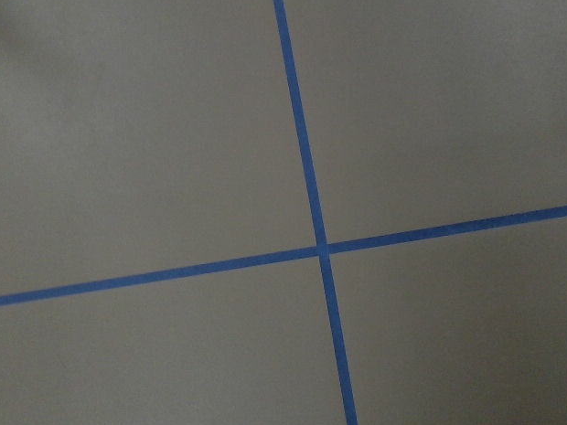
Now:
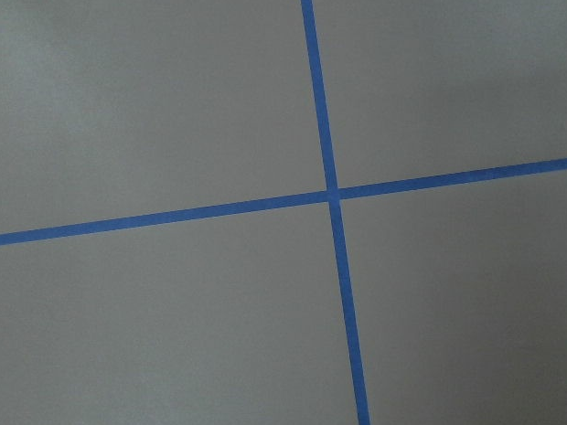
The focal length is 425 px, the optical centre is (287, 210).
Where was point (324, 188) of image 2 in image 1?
[314, 244]
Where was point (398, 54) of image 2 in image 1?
[376, 118]
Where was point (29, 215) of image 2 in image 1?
[46, 276]
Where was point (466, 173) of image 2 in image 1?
[445, 225]
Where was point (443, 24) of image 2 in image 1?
[417, 89]
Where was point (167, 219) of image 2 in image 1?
[171, 277]
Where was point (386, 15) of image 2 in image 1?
[364, 83]
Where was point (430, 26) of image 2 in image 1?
[405, 92]
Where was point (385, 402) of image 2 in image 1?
out of view
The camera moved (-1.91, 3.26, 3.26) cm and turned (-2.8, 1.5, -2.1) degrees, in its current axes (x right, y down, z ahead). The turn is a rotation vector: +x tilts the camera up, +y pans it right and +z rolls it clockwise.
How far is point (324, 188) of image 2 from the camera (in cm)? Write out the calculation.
In image 1: (314, 244)
Lens distortion: small
Without the rotation = (314, 244) rotated by (2.8, -1.5, 2.1) degrees = (302, 224)
Disparity in y = 224 - 188 = 36 px
Pixels from centre = 224 - 210 = 14 px
Depth = (focal length · move down - pixels from centre · move ahead) / disparity = (425 · 3.26 - 14 · 3.26) / 36 = (1385.5 - 45.64) / 36 = 1339.86 / 36 = 37.2 cm
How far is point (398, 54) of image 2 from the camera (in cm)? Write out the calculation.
In image 1: (376, 118)
Lens distortion: small
Without the rotation = (376, 118) rotated by (2.8, -1.5, 2.1) degrees = (369, 100)
Disparity in y = 100 - 54 = 46 px
Pixels from centre = 100 - 210 = -110 px
Depth = (focal length · move down - pixels from centre · move ahead) / disparity = (425 · 3.26 - (-110) · 3.26) / 46 = (1385.5 - (-358.6)) / 46 = 1744.1 / 46 = 37.9 cm
